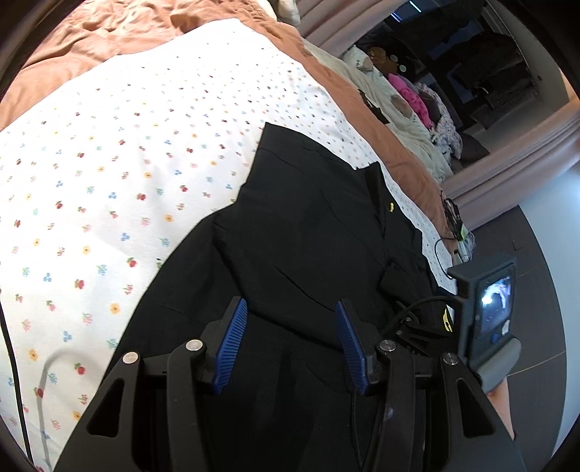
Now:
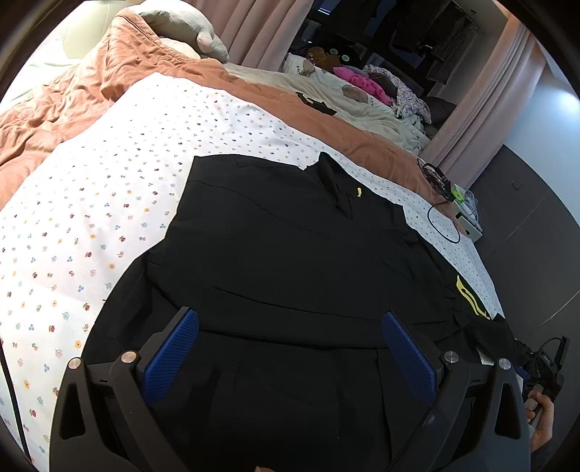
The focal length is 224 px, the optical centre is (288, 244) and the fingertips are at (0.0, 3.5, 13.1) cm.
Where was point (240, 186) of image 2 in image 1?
[308, 171]
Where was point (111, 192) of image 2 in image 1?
[173, 129]
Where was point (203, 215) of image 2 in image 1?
[276, 190]
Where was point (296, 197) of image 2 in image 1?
[349, 196]
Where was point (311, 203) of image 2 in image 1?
[359, 206]
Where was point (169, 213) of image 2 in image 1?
[236, 175]
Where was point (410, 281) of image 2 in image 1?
[416, 303]
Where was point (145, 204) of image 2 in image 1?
[211, 156]
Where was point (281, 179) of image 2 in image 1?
[337, 174]
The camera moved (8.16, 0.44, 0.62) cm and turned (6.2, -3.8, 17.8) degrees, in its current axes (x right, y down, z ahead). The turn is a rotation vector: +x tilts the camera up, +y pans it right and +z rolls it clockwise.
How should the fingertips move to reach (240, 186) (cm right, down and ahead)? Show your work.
In image 1: (308, 171)
Lens distortion: small
Without the rotation = (308, 171) rotated by (-6.2, 3.8, -17.8) degrees = (303, 192)
Parallax in x = 303 - 240 = 63 px
Pixels from centre = 303 - 288 = 15 px
Depth = (focal length * move right - pixels from centre * move ahead) / parallax = (224 * 8.16 - 15 * 0.62) / 63 = (1827.84 - 9.3) / 63 = 1818.54 / 63 = 28.9 cm
Right of the camera ~ -6.4 cm
Down from the camera ~ -7.7 cm
Offset = (right, down, depth) - fingertips = (-6.4, -7.7, 28.9) - (0.0, 3.5, 13.1) = (-6.4, -11.2, 15.8) cm
Would closing now pinch that exact spot? no
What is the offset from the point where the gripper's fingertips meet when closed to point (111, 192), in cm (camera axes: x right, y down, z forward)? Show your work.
In image 1: (173, 129)
Lens distortion: too large to triangulate
Estimated depth ~ 20.8 cm
Right of the camera ~ -22.1 cm
Down from the camera ~ -6.5 cm
Offset = (right, down, depth) - fingertips = (-22.1, -6.5, 20.8) - (0.0, 3.5, 13.1) = (-22.1, -10.0, 7.7) cm
Would closing now pinch that exact spot? no
